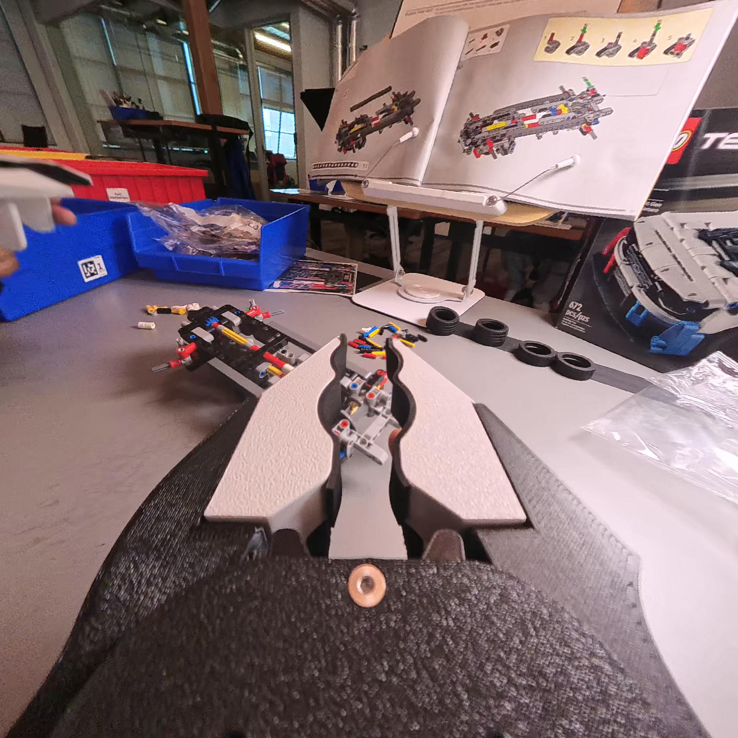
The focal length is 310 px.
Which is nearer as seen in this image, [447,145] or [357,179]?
[447,145]

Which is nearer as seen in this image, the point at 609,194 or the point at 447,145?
the point at 609,194

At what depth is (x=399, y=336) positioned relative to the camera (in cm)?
40.6

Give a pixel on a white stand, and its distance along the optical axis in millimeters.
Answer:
(419,291), 541 millimeters

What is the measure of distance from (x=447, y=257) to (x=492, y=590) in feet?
10.554

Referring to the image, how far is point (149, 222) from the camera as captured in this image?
1.667 feet

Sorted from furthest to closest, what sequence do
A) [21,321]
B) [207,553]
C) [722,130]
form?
[21,321]
[722,130]
[207,553]

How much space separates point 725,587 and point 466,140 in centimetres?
47.2

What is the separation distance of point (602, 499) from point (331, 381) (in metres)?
0.241

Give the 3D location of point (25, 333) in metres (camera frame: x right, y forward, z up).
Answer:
(-0.401, 0.361, 0.042)

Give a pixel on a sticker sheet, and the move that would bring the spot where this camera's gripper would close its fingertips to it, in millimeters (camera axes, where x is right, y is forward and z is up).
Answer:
(315, 277), offset (-103, 448, 163)

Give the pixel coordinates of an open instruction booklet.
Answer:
(519, 112)

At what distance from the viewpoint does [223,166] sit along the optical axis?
3.037 m

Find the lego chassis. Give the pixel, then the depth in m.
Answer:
(239, 343), 0.261 m

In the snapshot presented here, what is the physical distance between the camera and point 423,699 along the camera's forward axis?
1.54 inches

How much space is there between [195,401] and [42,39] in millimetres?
8676

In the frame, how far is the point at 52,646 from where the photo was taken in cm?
14.1

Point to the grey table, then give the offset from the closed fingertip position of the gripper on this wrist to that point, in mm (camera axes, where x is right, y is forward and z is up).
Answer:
(80, 439), offset (-223, 86, -69)

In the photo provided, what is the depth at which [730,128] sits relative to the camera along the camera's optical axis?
0.297 metres

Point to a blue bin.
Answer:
(223, 247)

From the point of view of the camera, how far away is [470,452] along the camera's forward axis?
78 millimetres

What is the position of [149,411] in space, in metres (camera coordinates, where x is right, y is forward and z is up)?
(-0.191, 0.269, -0.037)

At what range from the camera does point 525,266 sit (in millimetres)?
2103
